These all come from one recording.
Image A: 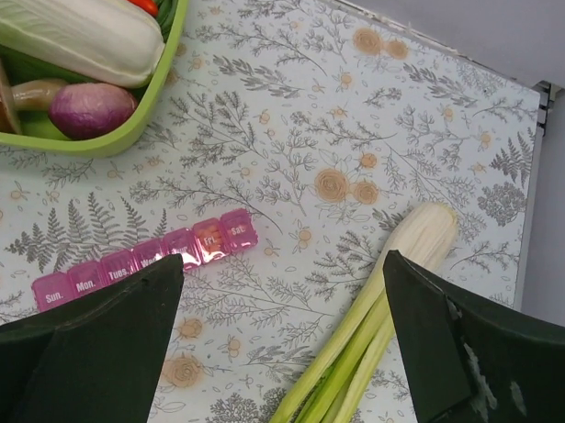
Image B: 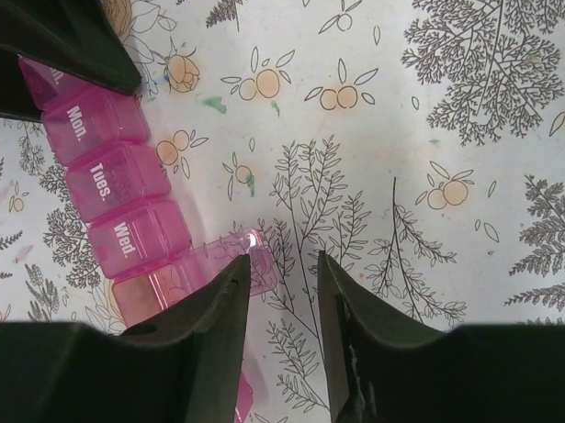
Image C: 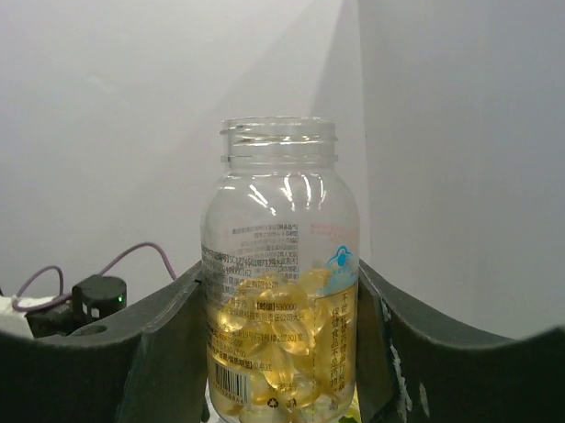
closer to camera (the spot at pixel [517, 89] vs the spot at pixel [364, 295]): spot at pixel [364, 295]
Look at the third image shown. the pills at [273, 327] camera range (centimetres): 9.7
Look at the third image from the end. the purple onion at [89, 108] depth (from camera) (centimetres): 30.1
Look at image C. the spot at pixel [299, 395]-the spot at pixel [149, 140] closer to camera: spot at pixel [299, 395]
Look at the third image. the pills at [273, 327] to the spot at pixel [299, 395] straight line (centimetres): 2.2
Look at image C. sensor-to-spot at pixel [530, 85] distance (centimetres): 48.0
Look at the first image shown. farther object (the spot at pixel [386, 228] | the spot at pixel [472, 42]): spot at pixel [472, 42]
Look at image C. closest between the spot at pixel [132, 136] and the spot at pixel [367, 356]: spot at pixel [367, 356]
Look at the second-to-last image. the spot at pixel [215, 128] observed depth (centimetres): 17.3
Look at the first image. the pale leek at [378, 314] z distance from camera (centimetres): 34.7
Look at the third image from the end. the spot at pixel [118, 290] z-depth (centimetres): 10.2
